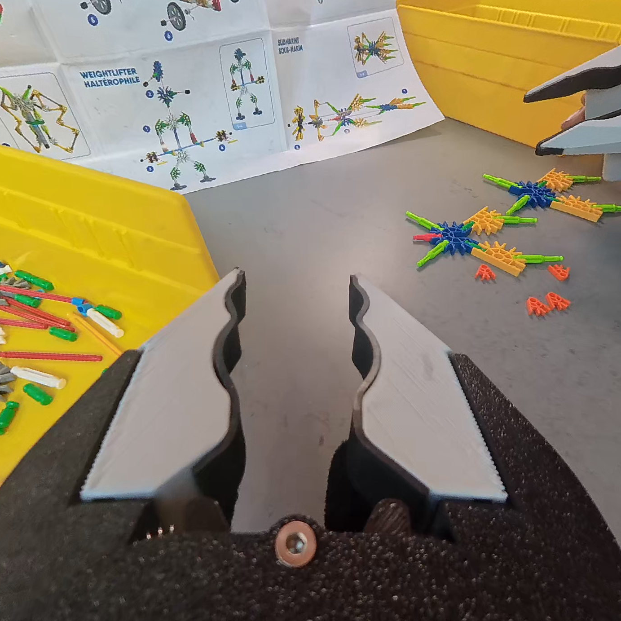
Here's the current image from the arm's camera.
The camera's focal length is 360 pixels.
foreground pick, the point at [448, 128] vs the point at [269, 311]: the point at [269, 311]
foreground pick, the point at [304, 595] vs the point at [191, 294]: the point at [304, 595]
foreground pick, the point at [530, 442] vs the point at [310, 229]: the point at [530, 442]
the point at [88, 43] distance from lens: 28.5 cm
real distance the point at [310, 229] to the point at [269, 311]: 10.0 cm
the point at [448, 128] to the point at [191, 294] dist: 40.8 cm
